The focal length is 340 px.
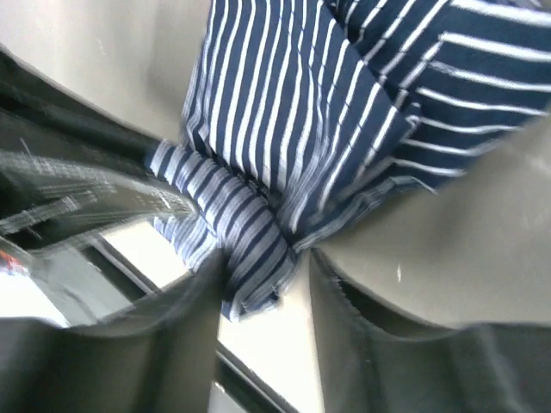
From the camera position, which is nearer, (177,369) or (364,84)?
(177,369)

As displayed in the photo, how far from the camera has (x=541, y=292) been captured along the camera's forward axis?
11.3cm

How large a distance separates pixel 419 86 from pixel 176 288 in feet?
0.33

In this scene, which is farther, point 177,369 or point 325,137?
point 325,137

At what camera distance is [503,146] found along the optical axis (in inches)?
4.17

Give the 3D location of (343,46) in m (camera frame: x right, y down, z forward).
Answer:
(0.022, -0.053, 0.108)

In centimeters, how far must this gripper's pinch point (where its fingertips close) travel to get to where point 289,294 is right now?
3.9

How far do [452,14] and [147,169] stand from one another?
0.12 meters

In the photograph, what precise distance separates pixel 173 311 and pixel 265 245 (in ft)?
0.17

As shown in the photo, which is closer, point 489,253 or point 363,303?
point 363,303

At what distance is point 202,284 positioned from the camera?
100 mm

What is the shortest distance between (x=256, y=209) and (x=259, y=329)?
101 mm

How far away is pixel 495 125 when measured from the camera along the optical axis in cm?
10.2

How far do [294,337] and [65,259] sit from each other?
25.0 cm

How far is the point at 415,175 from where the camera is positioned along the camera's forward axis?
11.8 cm

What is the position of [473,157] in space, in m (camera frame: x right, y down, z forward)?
(0.065, -0.017, 0.110)

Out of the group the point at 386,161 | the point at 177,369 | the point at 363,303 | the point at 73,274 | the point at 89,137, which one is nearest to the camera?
the point at 177,369

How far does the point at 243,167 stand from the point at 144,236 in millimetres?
130

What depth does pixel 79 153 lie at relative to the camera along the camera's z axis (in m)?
0.12

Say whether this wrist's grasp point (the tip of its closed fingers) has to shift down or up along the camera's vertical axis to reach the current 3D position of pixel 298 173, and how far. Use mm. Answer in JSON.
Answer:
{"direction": "up", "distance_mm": 34}

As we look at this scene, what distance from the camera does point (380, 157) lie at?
0.11 meters

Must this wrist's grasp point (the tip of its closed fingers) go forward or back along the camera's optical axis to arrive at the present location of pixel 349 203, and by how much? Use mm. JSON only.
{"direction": "back", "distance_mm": 23}

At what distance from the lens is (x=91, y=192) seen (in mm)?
137

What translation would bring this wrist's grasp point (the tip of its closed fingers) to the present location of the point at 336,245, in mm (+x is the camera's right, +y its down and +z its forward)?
(31, -4, 3)

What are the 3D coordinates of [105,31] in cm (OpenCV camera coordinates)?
(-9.7, -10.2, 19.1)

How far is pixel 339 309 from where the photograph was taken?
8.3 centimetres

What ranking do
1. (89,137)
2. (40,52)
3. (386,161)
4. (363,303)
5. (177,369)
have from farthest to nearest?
(40,52) → (89,137) → (386,161) → (363,303) → (177,369)
